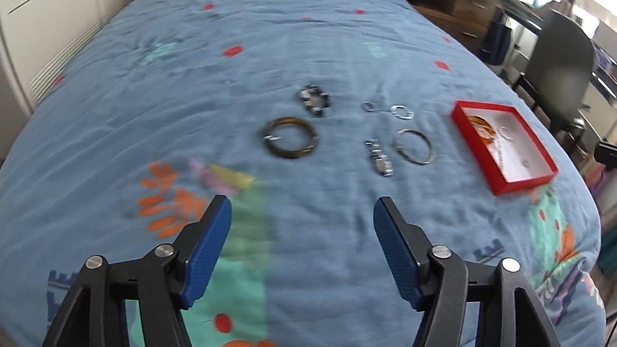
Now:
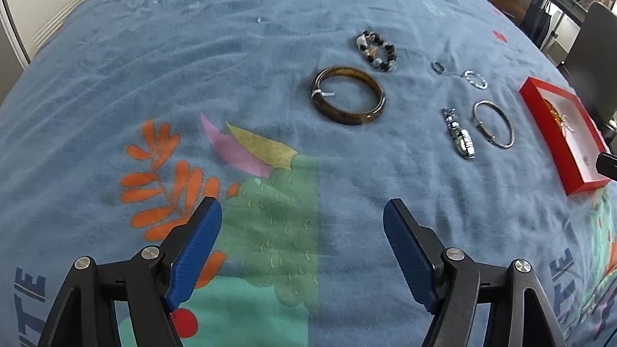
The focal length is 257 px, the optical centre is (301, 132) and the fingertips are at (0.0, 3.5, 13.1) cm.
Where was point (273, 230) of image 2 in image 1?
[239, 227]
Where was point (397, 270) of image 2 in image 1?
[325, 251]
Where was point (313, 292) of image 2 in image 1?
[266, 264]
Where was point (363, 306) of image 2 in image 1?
[300, 274]
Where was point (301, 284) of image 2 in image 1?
[258, 259]
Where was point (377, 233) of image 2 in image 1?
[309, 228]
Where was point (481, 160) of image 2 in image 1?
[398, 175]
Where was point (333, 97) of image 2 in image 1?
[280, 139]
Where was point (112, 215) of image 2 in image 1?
[133, 225]
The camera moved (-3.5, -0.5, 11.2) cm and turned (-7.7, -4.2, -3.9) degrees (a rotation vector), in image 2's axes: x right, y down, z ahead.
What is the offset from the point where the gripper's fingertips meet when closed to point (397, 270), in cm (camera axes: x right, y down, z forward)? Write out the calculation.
Same point in image 1: (325, 251)
Lens distortion: too large to triangulate
Depth by eye ≈ 16.0 cm
Right of the camera ≈ 7.1 cm
Down from the camera ≈ 10.2 cm
Offset = (right, down, depth) − fingertips = (7.1, 10.2, 16.0) − (0.0, 3.5, 13.1) = (7.1, 6.7, 2.9) cm
Is that point where the fingertips would close? no
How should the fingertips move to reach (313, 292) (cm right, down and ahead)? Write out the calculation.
Same point in image 1: (266, 264)
Lens distortion: significant, but it mostly cancels in the depth
Corrected for the turn = (266, 264) rotated by (7.7, 4.2, 3.9) degrees = (279, 220)
Parallax in y = 220 − 292 = -72 px
Pixels from centre = 220 − 132 = 88 px
Depth = (focal length × move down − pixels from centre × move ahead) / parallax = (257 × (-0.5) − 88 × 11.2) / (-72) = (-128.5 − 985.6) / (-72) = -1114.1 / (-72) = 15.5 cm
Right of the camera ≈ 0.8 cm
Down from the camera ≈ 11.3 cm
Offset = (right, down, depth) − fingertips = (0.8, 11.3, 15.5) − (0.0, 3.5, 13.1) = (0.8, 7.8, 2.4) cm
Is that point where the fingertips would close? no
